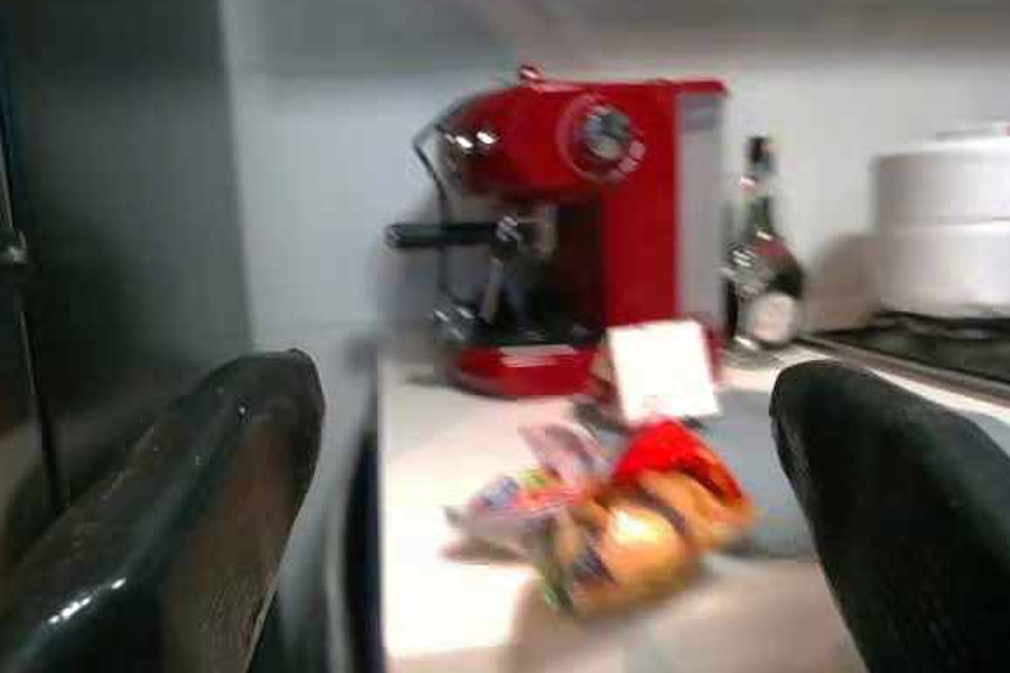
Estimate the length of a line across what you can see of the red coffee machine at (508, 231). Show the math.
Actual size ~ 30.9 cm
Edge pixels: (388, 230), (720, 233)
Size in the image = sqrt((720 - 388)**2 + (233 - 230)**2) = 332 px
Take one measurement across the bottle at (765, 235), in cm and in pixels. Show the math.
Actual size ~ 23.0 cm
Edge pixels: (765, 137), (765, 346)
Size in the image = 346 - 137 = 209 px
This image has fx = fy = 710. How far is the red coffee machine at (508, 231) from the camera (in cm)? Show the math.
Distance from the camera = focal length * actual size / size in the image = 710 * 30.9 / 332 = 66.1 cm
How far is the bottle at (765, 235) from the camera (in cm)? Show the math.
Distance from the camera = focal length * actual size / size in the image = 710 * 23.0 / 209 = 78.1 cm
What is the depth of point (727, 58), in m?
0.846
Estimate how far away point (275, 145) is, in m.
0.780
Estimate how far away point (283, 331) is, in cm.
78.9
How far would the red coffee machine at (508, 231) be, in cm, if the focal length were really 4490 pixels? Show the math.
Distance from the camera = focal length * actual size / size in the image = 4490 * 30.9 / 332 = 417.9 cm
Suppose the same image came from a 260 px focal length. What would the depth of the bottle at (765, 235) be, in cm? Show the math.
Distance from the camera = focal length * actual size / size in the image = 260 * 23.0 / 209 = 28.6 cm
